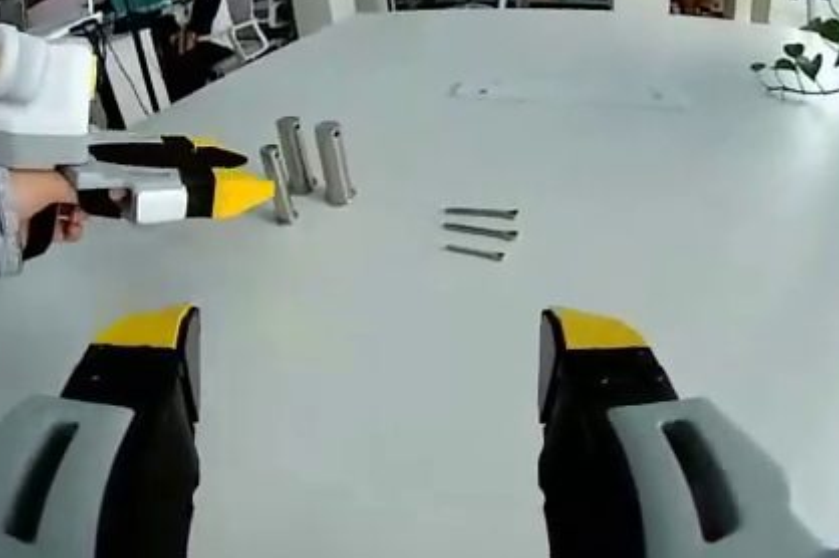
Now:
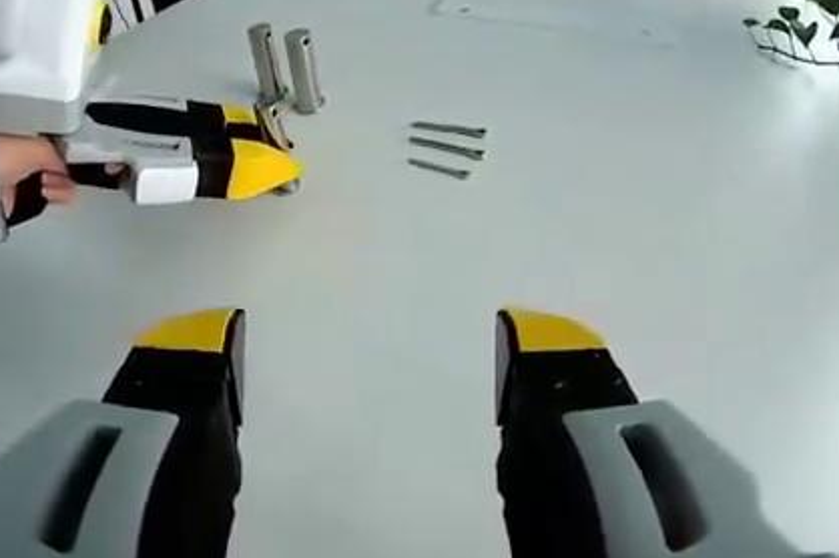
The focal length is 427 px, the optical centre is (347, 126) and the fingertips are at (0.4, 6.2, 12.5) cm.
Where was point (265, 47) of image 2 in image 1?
[294, 139]
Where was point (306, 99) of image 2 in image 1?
[337, 191]
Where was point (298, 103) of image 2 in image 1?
[329, 195]
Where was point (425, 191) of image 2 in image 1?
[462, 272]
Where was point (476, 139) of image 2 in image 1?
[509, 220]
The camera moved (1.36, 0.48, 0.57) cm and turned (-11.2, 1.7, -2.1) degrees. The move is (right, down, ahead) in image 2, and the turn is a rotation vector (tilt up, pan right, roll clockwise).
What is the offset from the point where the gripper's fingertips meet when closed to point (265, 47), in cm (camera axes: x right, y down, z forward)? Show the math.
Same point in image 1: (294, 139)
Lens distortion: too large to triangulate
Depth by eye ≈ 32.9 cm
Right of the camera ≈ -6.4 cm
Down from the camera ≈ -6.3 cm
Offset = (right, down, depth) − fingertips = (-6.4, -6.3, 32.9) − (0.4, 6.2, 12.5) = (-6.8, -12.5, 20.4) cm
Between the fingers? no
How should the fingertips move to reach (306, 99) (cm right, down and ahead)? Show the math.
Same point in image 1: (337, 191)
Lens distortion: small
With the camera's turn undone = (337, 191) rotated by (11.2, -1.7, 2.1) degrees = (324, 106)
Parallax in x = 324 − 306 = 18 px
Pixels from centre = 324 − 347 = -23 px
Depth = (focal length × move right − pixels from centre × move ahead) / parallax = (427 × 1.36 − (-23) × 0.57) / 18 = (580.72 − (-13.11)) / 18 = 593.83 / 18 = 33.0 cm
Right of the camera = (x − centre x) × depth / focal length = (306 − 347) × 33.0 / 427 = -3.2 cm
Down from the camera = (y − centre y) × depth / focal length = (99 − 126) × 33.0 / 427 = -2.1 cm
Offset = (right, down, depth) − fingertips = (-3.2, -2.1, 33.0) − (0.4, 6.2, 12.5) = (-3.6, -8.3, 20.5) cm
Between the fingers? no
